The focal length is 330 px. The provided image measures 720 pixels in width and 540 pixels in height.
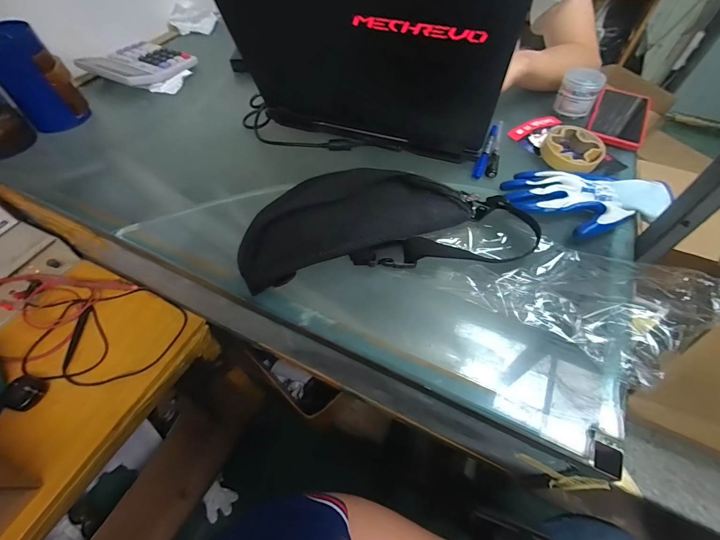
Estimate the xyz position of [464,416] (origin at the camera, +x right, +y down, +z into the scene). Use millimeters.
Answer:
(106, 148, 338)

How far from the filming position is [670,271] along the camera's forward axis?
1.100 feet

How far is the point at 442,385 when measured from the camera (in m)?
0.320

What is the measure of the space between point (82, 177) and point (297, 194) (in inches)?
20.21

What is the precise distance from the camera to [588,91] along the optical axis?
0.534 meters

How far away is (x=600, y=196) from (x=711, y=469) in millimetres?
420

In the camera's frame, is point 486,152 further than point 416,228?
Yes

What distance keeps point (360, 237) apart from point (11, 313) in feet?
2.041

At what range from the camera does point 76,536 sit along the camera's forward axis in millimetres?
680

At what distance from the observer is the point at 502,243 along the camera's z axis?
16.08 inches

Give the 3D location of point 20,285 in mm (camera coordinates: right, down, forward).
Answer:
(-570, 26, 559)

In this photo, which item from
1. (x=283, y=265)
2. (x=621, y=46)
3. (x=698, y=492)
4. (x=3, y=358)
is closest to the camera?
(x=283, y=265)

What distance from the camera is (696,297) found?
304 millimetres

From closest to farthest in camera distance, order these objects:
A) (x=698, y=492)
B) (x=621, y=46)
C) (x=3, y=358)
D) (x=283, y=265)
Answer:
(x=283, y=265)
(x=698, y=492)
(x=3, y=358)
(x=621, y=46)

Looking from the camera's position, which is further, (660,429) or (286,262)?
(660,429)

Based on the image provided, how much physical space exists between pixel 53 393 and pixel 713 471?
0.957m

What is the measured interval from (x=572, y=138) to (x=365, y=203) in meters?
0.352

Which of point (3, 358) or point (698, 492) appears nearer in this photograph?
point (698, 492)

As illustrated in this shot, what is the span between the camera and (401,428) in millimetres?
988

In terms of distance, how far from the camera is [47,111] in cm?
53.9

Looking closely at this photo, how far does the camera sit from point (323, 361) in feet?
1.435

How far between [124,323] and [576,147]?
0.765 m

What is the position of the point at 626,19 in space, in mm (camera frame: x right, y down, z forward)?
(1084, -1017, 1352)
